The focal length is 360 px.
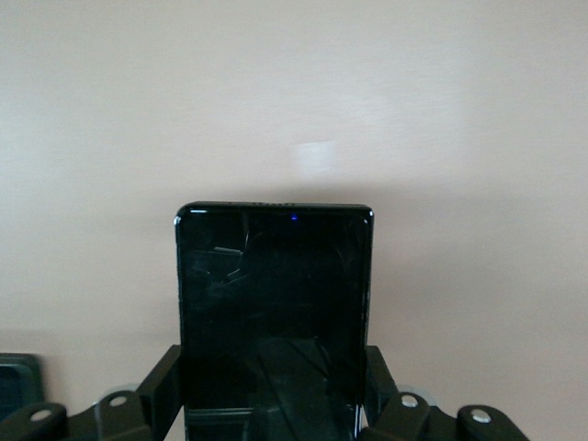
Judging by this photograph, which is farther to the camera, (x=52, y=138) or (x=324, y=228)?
(x=52, y=138)

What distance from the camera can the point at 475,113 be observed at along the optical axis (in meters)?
0.215

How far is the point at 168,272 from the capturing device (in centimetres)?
24.9

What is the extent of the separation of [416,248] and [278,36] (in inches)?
6.26

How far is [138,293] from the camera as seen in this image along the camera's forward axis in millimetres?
254

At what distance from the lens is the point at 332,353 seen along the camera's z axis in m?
0.131

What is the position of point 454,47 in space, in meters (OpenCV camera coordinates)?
(0.093, -0.105, 0.209)

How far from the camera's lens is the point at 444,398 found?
9.90 inches

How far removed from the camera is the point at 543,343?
0.239 metres

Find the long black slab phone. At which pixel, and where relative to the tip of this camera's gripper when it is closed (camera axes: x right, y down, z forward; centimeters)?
[274, 312], offset (0.2, -3.0, -3.5)

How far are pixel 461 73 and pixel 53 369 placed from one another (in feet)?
1.163

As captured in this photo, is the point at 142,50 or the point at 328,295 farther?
the point at 142,50

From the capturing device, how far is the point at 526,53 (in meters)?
0.207

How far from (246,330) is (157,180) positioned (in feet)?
0.482

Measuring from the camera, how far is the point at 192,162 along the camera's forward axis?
233 mm

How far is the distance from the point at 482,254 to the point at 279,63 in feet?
0.582

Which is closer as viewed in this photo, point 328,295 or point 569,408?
point 328,295

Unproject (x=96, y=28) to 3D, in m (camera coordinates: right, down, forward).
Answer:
(-0.126, -0.123, 0.222)
